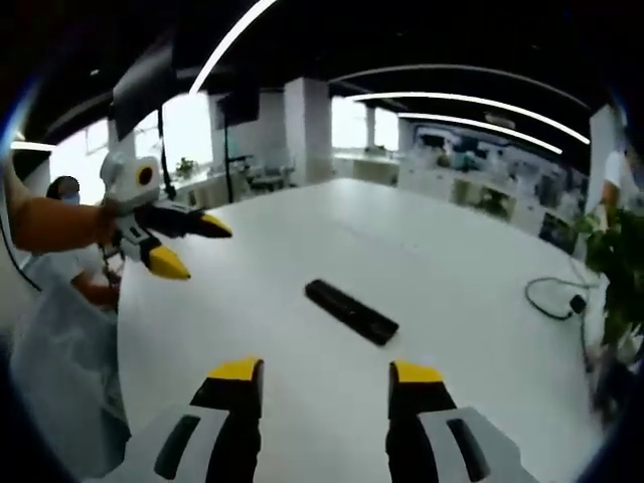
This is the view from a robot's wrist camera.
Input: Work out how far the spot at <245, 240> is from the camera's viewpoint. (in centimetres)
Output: 49.4
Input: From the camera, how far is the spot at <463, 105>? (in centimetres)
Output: 298.7
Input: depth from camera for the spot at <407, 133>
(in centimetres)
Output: 411.4
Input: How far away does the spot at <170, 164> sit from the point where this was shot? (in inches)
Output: 101.4
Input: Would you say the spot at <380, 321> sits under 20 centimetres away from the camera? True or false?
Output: False.
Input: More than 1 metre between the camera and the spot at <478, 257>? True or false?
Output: False.
